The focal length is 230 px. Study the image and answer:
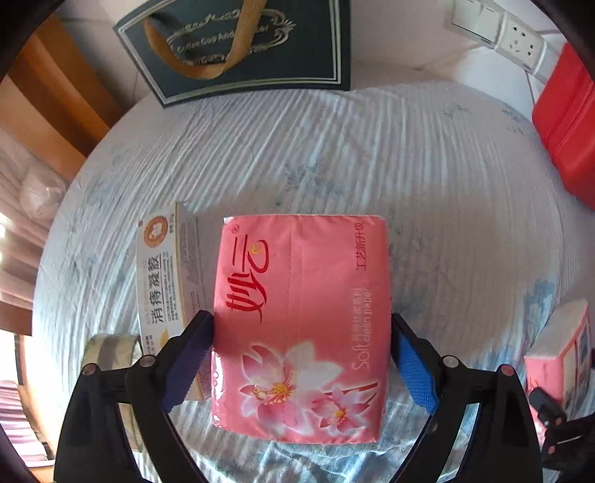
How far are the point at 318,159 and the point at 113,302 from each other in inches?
9.25

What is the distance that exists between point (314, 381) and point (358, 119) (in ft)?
0.720

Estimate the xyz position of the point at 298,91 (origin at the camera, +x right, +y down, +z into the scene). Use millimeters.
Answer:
(3, -184, 217)

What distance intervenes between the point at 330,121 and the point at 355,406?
22.5 cm

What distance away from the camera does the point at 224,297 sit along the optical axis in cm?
10.7

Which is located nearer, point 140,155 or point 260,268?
point 260,268

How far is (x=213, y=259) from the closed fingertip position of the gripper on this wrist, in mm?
76

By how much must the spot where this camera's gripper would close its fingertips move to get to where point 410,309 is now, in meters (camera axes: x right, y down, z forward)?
(0.077, 0.004, 0.005)

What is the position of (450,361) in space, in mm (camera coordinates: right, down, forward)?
(61, 44, 67)

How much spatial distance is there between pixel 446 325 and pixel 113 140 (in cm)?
49.1

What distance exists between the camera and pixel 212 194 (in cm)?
18.4

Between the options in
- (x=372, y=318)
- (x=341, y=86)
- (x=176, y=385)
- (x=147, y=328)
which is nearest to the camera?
(x=176, y=385)

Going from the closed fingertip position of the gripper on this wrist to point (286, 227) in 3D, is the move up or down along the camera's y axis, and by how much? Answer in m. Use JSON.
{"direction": "up", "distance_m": 0.046}

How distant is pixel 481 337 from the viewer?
4.69 inches

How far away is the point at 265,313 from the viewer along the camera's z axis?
0.336 feet

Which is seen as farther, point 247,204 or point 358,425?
point 247,204

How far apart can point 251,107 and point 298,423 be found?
280 millimetres

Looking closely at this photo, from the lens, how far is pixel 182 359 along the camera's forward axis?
0.075 metres

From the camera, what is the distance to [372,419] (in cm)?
8.1

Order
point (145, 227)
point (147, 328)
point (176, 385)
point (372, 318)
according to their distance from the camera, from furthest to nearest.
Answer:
point (145, 227), point (147, 328), point (372, 318), point (176, 385)

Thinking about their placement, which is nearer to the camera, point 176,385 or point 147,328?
point 176,385

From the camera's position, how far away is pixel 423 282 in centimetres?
14.0

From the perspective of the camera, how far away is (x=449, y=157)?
167 mm

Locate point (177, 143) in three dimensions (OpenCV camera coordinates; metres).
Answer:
(-0.135, -0.123, 0.216)

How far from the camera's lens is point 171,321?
12.5 centimetres

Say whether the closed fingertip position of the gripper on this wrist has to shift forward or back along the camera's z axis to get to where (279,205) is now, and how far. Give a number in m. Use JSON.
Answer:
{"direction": "forward", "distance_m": 0.041}

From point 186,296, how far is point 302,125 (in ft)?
0.592
